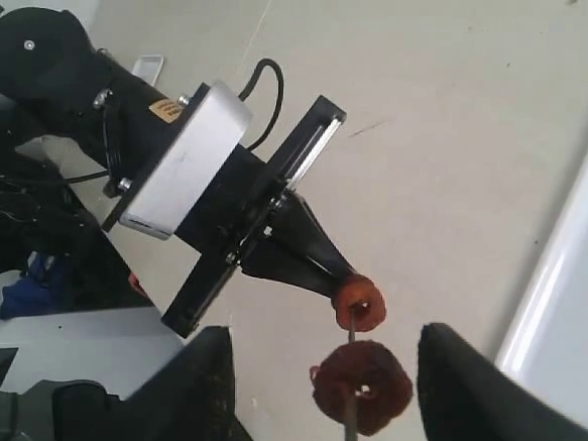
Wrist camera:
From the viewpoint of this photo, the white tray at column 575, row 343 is 32.8 centimeters away.
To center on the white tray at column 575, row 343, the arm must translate right.
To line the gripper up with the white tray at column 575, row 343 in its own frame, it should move 16.7 centimeters to the right and 11.5 centimeters down.
